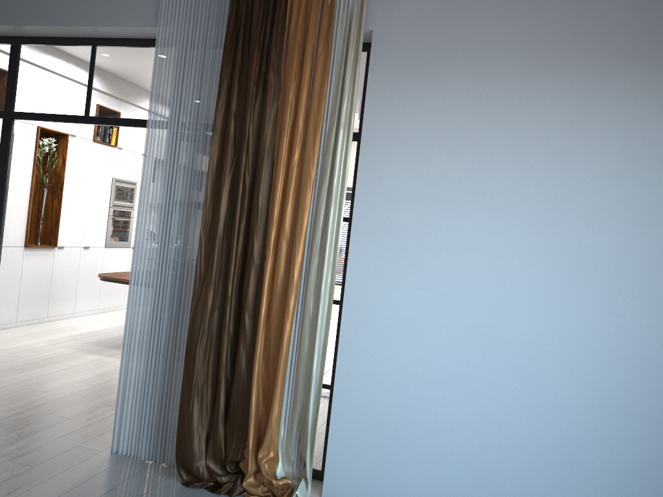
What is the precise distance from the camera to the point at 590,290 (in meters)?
2.95

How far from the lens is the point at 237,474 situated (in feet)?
10.7

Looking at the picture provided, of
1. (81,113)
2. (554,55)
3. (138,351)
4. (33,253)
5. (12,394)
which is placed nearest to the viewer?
(554,55)

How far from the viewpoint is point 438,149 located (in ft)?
10.4

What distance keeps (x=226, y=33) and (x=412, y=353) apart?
214 cm

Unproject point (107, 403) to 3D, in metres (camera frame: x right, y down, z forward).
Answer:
(-1.75, 1.33, 4.49)

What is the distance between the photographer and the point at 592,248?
295 centimetres

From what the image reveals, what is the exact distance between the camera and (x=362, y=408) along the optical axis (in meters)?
3.25

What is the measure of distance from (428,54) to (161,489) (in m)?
2.84

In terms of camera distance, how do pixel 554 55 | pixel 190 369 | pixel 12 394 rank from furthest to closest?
pixel 12 394 → pixel 190 369 → pixel 554 55

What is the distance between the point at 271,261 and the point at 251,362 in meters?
0.59

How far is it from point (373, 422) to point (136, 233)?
185 cm

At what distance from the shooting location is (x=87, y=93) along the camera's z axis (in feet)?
13.3

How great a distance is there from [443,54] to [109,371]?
4.15 metres

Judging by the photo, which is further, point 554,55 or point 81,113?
point 81,113

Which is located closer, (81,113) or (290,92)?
(290,92)

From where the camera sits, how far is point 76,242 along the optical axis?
7618 millimetres

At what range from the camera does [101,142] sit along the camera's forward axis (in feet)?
25.7

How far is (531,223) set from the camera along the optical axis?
3.03 m

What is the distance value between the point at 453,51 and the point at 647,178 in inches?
47.4

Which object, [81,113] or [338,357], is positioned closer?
[338,357]

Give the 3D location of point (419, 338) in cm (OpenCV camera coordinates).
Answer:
(49, 58, 317)

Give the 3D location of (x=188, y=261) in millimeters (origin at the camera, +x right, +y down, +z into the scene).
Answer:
(-875, 169, 3503)
